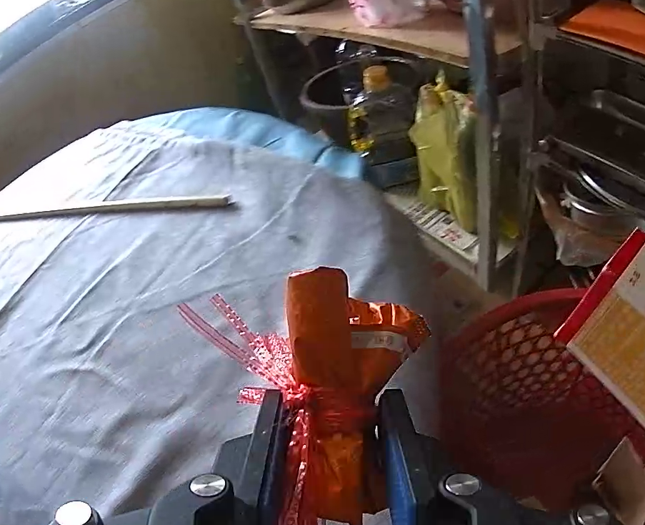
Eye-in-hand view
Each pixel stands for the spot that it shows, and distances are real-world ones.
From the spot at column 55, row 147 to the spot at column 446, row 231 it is 51 inches.
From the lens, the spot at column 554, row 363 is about 12 inches away.
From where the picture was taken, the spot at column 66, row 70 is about 47 inches away.
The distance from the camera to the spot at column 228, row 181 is 15 inches.
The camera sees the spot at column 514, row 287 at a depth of 30 inches.
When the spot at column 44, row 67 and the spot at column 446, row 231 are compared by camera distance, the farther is the spot at column 44, row 67.
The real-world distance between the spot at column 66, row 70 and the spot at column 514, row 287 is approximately 58 inches.
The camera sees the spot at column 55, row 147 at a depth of 51 inches.
